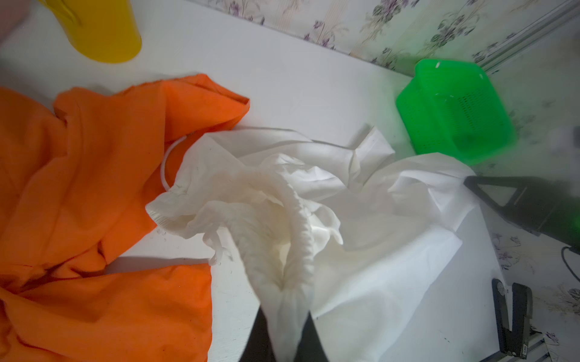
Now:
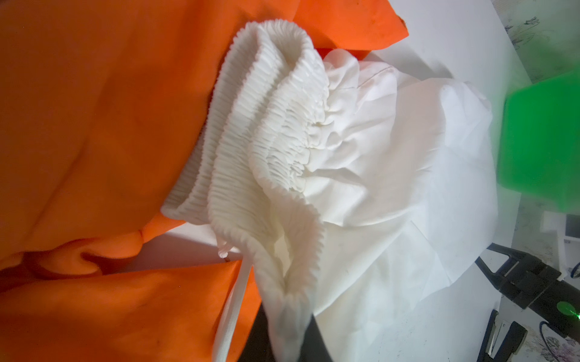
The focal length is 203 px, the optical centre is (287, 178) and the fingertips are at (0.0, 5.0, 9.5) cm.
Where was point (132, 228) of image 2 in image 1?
[93, 251]
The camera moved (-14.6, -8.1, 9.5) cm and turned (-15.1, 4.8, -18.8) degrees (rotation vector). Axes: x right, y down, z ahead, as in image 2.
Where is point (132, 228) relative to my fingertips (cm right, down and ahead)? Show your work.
Same point in image 1: (93, 251)
Lens distortion: small, but non-square pixels can throw off triangulation
Depth ≈ 9.7 cm
Right of the camera ≈ -7.4 cm
Down from the camera ≈ 2.2 cm
Offset = (right, down, depth) - fingertips = (-7.4, 2.2, 9.7) - (0.0, 5.0, 9.5) = (-7.4, -2.8, 0.2) cm
Between the fingers? no
